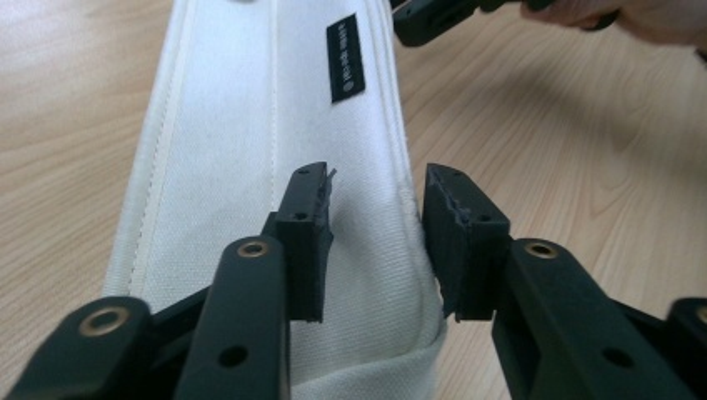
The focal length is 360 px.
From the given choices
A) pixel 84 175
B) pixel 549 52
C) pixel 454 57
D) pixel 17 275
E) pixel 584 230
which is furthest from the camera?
pixel 549 52

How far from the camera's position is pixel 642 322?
6.4 cm

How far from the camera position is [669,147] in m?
0.27

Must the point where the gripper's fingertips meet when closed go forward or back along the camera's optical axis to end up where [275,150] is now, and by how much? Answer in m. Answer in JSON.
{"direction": "forward", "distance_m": 0.059}

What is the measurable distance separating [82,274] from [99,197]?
0.03 meters

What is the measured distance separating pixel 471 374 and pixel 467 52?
0.22m

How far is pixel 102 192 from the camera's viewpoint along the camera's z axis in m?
0.15

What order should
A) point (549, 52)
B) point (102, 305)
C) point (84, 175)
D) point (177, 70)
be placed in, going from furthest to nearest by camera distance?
1. point (549, 52)
2. point (177, 70)
3. point (84, 175)
4. point (102, 305)

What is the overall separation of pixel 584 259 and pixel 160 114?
23.3 centimetres

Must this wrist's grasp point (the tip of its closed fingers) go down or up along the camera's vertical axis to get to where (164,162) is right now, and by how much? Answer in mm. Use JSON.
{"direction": "up", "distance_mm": 19}

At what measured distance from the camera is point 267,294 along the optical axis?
6.2 cm

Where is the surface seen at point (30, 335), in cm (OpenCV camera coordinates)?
(-11.0, 4.6, 12.2)

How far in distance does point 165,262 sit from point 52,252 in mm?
43

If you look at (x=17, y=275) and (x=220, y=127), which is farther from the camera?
(x=220, y=127)

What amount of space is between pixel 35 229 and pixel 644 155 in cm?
35.7

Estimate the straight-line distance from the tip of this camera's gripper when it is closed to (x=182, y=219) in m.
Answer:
0.09

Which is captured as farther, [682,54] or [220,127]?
[682,54]

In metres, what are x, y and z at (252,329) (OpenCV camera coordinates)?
(-0.015, 0.020, 0.055)

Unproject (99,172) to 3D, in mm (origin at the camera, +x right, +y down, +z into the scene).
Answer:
(-110, -12, 156)

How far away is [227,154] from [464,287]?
128 mm

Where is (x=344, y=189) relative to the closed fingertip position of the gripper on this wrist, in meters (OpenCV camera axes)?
(-0.013, -0.006, 0.011)

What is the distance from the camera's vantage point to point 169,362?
6.1 cm

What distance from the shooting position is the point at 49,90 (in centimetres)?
16.9

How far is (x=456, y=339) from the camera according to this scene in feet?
0.52

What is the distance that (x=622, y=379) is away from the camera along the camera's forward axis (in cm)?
4.7

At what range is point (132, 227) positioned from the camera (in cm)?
14.1

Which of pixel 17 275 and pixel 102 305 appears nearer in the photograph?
pixel 102 305
